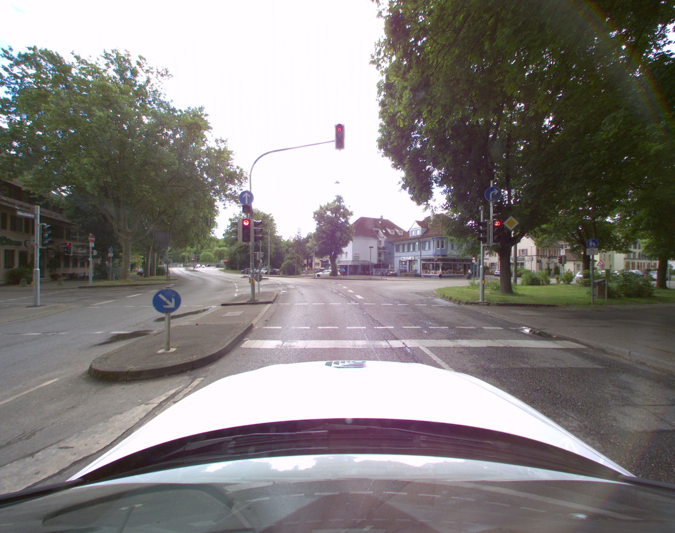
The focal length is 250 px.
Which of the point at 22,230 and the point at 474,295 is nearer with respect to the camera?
the point at 474,295

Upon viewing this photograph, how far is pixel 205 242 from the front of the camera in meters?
53.3

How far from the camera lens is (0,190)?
21.4 metres

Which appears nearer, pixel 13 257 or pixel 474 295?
pixel 474 295

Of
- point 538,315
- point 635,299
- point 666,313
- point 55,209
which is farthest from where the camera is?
point 55,209

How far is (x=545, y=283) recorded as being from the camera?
86.7ft

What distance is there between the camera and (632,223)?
15505 millimetres

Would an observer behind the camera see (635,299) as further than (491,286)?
No

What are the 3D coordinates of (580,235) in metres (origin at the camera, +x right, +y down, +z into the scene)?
(21.68, -2.65, 22.94)

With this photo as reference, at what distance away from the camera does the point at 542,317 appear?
7.78 m

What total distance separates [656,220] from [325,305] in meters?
19.2

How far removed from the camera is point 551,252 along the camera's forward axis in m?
51.7

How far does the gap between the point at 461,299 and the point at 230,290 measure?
46.0 feet

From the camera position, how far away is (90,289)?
18.7 metres

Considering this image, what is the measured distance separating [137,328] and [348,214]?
30.5 m

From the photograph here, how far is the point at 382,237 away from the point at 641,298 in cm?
4839

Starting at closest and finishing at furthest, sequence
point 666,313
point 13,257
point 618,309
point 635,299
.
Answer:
point 666,313
point 618,309
point 635,299
point 13,257

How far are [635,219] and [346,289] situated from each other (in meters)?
18.3

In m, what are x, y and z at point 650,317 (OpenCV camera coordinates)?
(10.10, 1.68, 8.27)

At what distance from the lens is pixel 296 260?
1600 inches

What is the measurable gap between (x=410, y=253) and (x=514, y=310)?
137 ft

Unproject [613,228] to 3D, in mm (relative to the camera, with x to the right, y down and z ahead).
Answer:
(27539, -3623, 25674)

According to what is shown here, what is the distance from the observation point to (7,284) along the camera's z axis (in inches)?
820
